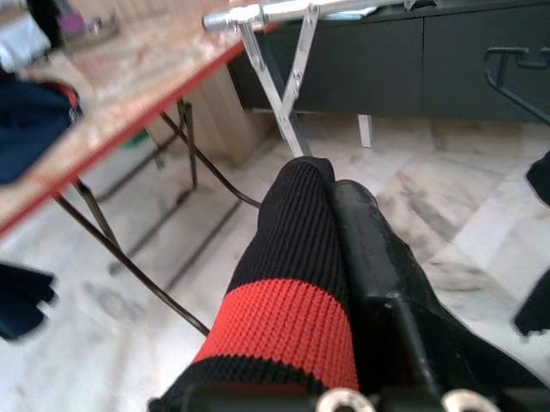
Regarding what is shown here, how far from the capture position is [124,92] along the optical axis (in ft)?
2.066

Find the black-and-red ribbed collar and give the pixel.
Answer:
[293,283]

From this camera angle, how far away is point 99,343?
116.6 centimetres

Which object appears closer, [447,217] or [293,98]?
[293,98]

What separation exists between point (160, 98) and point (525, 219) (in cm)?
104.7

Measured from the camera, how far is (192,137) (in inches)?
42.61

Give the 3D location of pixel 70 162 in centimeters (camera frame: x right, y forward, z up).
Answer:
(-28.6, 48.5, 5.4)

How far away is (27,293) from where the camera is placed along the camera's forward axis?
59.1cm

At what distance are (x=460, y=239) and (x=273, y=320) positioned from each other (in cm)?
111.0

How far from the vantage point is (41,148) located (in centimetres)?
52.6

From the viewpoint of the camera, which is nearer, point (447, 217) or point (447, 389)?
point (447, 389)

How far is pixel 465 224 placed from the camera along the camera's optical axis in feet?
3.472

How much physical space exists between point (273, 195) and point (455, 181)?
1.267m

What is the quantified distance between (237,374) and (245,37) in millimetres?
443

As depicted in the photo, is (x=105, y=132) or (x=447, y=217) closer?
(x=105, y=132)

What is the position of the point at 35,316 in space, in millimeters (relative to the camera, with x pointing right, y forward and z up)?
(-406, 589, -195)

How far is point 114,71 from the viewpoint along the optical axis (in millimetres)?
747

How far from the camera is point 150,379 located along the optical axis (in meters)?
1.010
